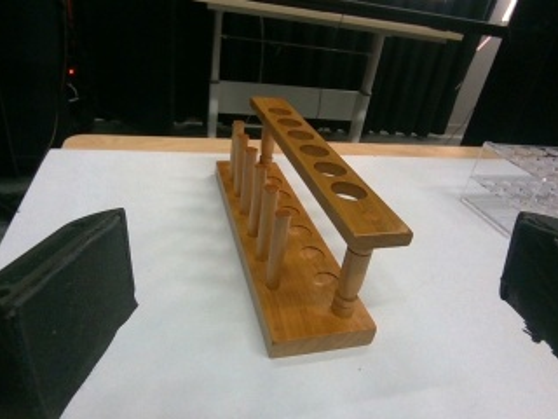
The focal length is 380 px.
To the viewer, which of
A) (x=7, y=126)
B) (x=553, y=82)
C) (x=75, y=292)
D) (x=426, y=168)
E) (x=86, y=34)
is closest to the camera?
(x=75, y=292)

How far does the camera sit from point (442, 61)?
7.863ft

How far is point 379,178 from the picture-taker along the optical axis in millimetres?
463

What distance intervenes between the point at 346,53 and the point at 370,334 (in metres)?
2.162

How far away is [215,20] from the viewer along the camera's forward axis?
5.000 feet

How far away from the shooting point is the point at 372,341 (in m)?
0.238

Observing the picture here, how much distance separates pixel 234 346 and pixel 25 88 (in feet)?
4.399

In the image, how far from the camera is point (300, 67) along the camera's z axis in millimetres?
2084

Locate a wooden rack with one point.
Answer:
(293, 236)

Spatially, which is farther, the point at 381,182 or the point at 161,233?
the point at 381,182

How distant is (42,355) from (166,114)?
5.585 ft

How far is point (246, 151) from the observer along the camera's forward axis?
0.295 m

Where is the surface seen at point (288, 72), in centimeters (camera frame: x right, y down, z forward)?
(5.3, -74.8, 207.2)

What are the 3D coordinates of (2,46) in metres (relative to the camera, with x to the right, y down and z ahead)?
(-0.817, -0.482, 1.117)

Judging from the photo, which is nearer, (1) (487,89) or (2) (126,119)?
(1) (487,89)

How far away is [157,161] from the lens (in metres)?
0.417

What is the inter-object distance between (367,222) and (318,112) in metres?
1.798

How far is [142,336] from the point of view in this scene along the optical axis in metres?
0.221
